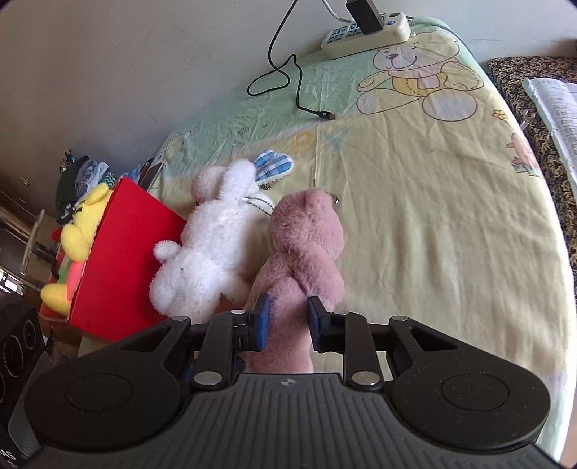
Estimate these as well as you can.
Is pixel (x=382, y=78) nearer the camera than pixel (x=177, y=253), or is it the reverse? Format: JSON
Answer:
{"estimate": "pixel (x=177, y=253)"}
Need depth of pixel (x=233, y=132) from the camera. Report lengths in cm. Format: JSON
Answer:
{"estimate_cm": 46.0}
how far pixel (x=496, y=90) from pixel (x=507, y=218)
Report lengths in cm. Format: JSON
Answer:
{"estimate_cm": 18.7}
